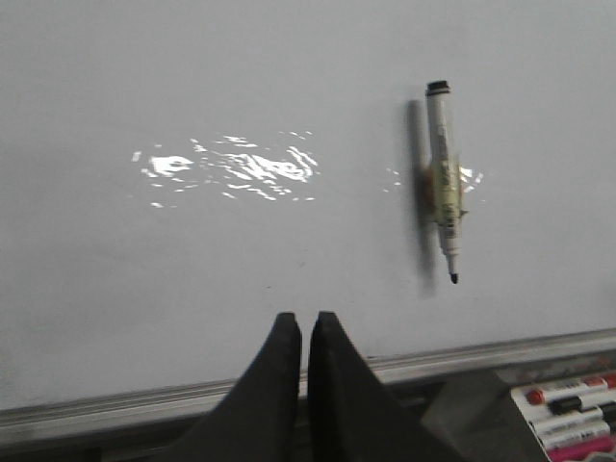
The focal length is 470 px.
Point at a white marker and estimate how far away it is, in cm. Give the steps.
Position in the image: (446, 164)
Edge pixels: (439, 81), (454, 282)
Apparent size = √((454 - 439)² + (282 - 81)²) = 202 px
True size ≈ 13.4 cm
Distance from the camera = focal length × true size / apparent size = 470 × 13.4 / 202 = 31.2 cm
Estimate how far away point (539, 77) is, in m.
0.362
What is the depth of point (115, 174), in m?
0.258
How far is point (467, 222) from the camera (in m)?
0.348
